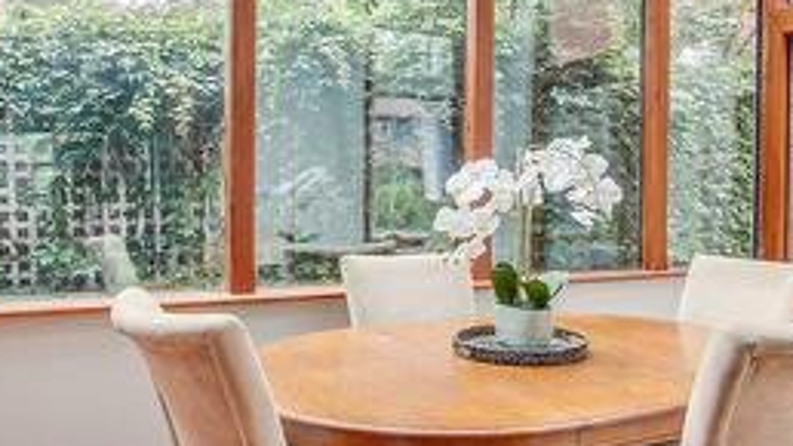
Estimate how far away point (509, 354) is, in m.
1.908
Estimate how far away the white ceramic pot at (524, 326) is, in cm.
200.2
